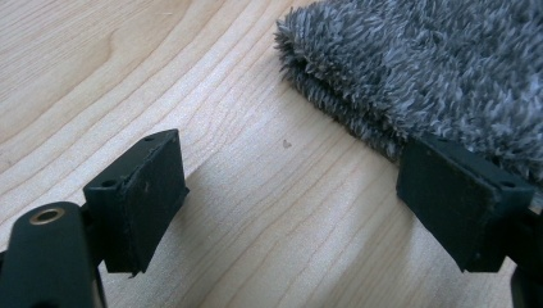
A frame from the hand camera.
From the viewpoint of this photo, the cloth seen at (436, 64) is 9.5 cm away.
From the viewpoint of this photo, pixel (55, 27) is 13.5 cm away.
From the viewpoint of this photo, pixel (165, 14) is 14.0 cm away.
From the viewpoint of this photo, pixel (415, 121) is 8.6 cm away.
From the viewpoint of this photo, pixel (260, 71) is 12.7 cm away.
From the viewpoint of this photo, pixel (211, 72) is 12.6 cm away.
